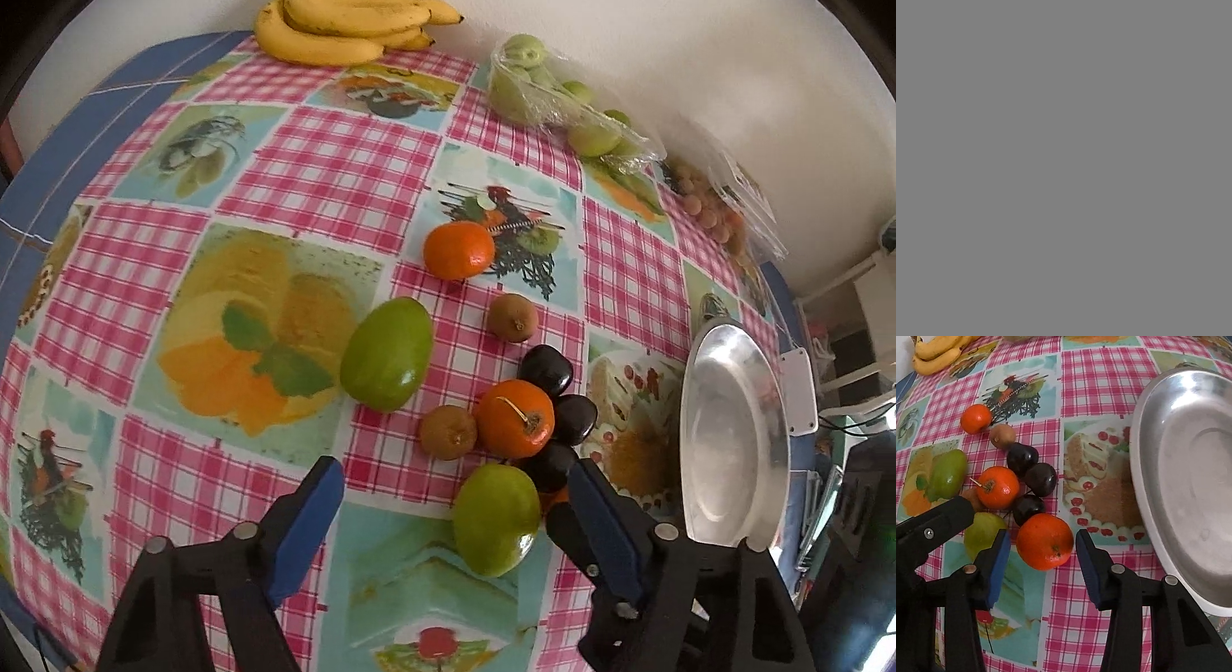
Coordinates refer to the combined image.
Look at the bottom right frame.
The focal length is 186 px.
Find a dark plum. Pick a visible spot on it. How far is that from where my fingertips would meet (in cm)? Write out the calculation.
Where the fingertips would meet: pixel (1042, 537), depth ≈ 12.9 cm
Dark plum: pixel (1027, 509), depth ≈ 14.0 cm
Forward = object depth - fingertip depth = 14.0 - 12.9 = 1.1 cm
Right of the fingertips ≈ -1.1 cm
Down from the fingertips ≈ -1.9 cm
Distance = √(forward² + right² + down²) = √(1.1² + (-1.1)² + (-1.9)²) = 2.5 cm
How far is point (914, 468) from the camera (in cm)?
23.3
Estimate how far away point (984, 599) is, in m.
0.06
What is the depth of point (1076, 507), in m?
0.15
